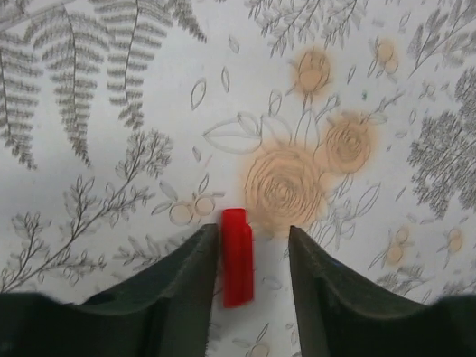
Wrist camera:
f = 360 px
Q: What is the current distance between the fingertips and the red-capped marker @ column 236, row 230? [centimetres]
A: About 0.7 cm from the red-capped marker @ column 236, row 230.
